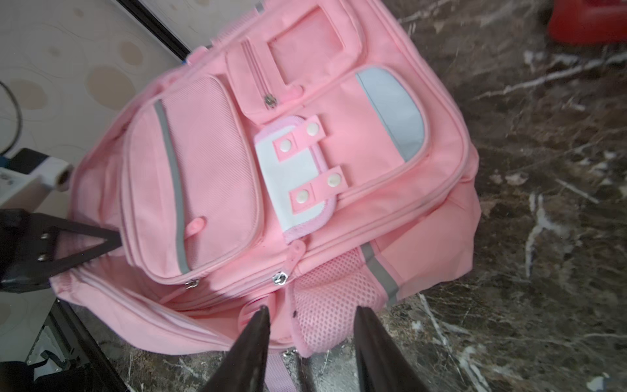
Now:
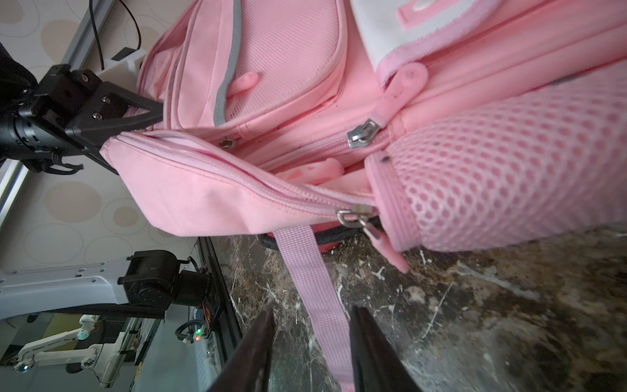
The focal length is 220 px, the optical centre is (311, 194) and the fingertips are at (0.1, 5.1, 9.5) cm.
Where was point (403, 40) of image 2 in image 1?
[293, 222]
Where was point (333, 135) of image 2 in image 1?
[264, 276]
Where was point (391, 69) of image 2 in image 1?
[289, 240]
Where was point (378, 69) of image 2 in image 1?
[284, 234]
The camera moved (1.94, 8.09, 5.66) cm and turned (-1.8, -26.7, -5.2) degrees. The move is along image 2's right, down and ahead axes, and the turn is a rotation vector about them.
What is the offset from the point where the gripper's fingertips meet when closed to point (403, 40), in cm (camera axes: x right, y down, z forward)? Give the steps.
Match in image 1: (293, 222)
Lens distortion: small
Without the rotation = (293, 222) rotated by (1.8, 26.7, 5.2) degrees = (397, 220)
Disparity in y = 220 − 40 = 180 px
Pixels from centre = 220 − 194 = 26 px
Depth = (focal length × move down − pixels from centre × move ahead) ÷ disparity = (220 × 8.09 − 26 × 5.66) ÷ 180 = (1779.8 − 147.16) ÷ 180 = 1632.64 ÷ 180 = 9.1 cm
Right of the camera ≈ 3.8 cm
Down from the camera ≈ -6.0 cm
Offset = (right, down, depth) − fingertips = (3.8, -6.0, 9.1) − (0.1, 5.1, 9.5) = (3.7, -11.1, -0.4) cm
Between the fingers? no
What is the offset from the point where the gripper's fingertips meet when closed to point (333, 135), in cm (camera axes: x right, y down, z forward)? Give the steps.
Match in image 1: (264, 276)
Lens distortion: small, but non-square pixels can throw off triangulation
Depth ≈ 12.6 cm
Right of the camera ≈ 1.2 cm
Down from the camera ≈ -3.2 cm
Offset = (right, down, depth) − fingertips = (1.2, -3.2, 12.6) − (0.1, 5.1, 9.5) = (1.1, -8.3, 3.1) cm
Between the fingers? no
